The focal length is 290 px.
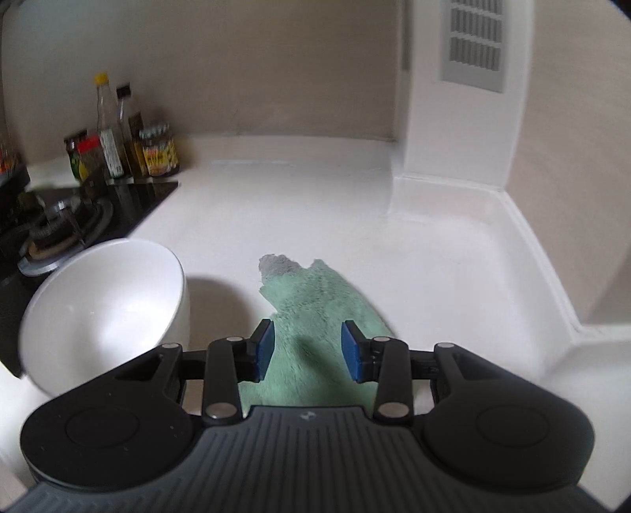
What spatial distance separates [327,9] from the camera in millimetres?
337

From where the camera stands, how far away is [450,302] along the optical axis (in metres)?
0.26

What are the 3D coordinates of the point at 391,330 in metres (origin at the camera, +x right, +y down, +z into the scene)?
(0.069, 0.065, 0.236)

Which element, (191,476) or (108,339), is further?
(108,339)

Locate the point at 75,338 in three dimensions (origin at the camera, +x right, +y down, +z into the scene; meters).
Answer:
(-0.209, 0.076, 0.195)

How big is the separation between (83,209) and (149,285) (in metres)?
0.27

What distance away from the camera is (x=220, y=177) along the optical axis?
466mm

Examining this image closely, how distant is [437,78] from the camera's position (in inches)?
10.37

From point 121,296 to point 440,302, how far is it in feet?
0.99

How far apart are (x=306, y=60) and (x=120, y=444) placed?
499 millimetres

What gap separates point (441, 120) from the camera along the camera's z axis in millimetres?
293

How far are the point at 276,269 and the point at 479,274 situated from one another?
0.700ft

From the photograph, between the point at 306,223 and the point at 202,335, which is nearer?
the point at 202,335

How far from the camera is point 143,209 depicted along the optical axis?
0.40 metres

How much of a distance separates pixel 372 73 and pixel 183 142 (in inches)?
14.51

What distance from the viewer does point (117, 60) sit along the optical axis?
42.4 centimetres

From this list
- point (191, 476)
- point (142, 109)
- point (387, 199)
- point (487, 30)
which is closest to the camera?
point (191, 476)

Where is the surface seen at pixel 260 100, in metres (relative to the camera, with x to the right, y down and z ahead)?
(-0.084, -0.263, 0.456)

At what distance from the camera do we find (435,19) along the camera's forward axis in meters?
0.22

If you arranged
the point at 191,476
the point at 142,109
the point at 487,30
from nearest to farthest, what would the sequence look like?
1. the point at 191,476
2. the point at 487,30
3. the point at 142,109

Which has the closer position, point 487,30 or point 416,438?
point 416,438

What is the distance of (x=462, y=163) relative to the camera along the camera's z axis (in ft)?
1.04

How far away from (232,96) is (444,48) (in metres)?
0.36
